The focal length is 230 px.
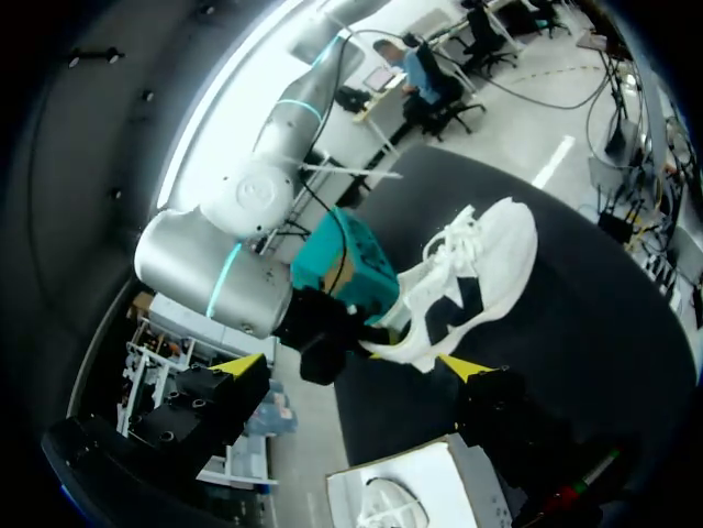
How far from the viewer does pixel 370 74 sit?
6.773 feet

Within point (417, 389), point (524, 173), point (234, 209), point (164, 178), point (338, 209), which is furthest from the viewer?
point (164, 178)

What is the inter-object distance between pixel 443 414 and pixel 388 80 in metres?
3.013

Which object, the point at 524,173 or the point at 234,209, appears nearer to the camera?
the point at 234,209

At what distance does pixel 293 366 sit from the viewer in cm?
244.6

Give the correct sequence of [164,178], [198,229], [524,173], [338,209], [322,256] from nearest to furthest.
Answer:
[198,229] → [338,209] → [322,256] → [524,173] → [164,178]

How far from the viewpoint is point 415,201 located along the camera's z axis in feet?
2.241

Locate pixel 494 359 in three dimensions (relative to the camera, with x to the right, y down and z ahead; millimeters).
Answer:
(234, 146, 308)

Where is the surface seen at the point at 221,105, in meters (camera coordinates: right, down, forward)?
(-1.752, -2.211, 2.155)

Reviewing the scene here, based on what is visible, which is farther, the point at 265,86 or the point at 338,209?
the point at 265,86

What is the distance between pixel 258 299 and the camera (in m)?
0.227

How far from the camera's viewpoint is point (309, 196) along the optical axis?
10.570 ft

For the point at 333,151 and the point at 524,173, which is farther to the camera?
the point at 333,151

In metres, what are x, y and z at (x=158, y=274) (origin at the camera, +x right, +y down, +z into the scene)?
(-0.202, 0.005, 0.180)

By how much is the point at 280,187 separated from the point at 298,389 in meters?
2.384

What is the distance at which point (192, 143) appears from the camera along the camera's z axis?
236.5cm

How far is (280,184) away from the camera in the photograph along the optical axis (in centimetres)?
25.3

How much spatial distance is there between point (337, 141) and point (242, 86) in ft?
5.225

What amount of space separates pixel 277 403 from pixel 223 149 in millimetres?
3265

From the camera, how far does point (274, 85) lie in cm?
217.1

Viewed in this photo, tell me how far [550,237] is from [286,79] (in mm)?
3261

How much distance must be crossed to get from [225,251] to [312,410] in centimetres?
207.8

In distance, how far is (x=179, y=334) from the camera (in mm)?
2259
